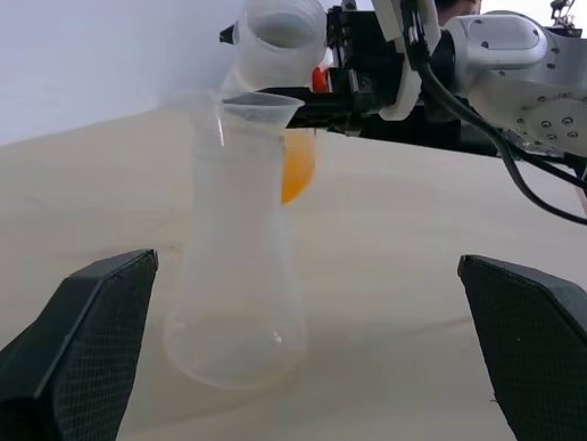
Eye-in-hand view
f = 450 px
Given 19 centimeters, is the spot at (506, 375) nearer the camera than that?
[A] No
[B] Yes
[B] Yes
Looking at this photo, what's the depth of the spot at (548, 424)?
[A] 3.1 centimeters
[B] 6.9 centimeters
[B] 6.9 centimeters
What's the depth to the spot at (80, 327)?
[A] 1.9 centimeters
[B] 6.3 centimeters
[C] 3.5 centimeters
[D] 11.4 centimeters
[B] 6.3 centimeters
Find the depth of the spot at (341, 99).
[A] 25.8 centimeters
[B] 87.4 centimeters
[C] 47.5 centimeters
[A] 25.8 centimeters
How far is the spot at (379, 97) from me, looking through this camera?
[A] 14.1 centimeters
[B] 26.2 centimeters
[B] 26.2 centimeters
